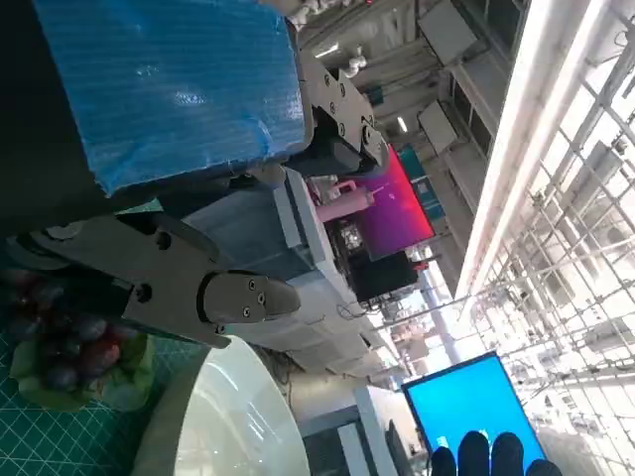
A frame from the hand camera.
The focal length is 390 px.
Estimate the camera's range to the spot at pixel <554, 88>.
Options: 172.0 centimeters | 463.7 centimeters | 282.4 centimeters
282.4 centimeters

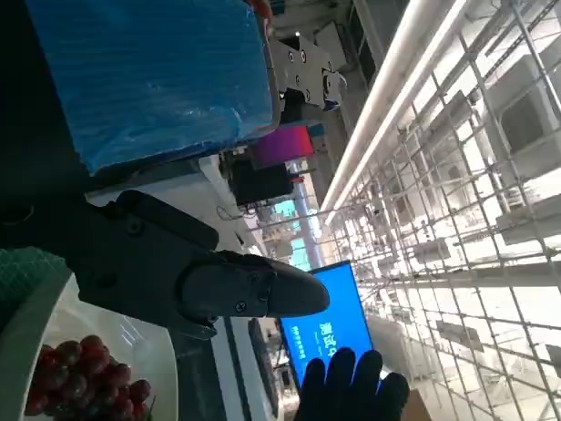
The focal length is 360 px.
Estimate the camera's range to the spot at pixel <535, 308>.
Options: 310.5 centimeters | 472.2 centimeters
310.5 centimeters

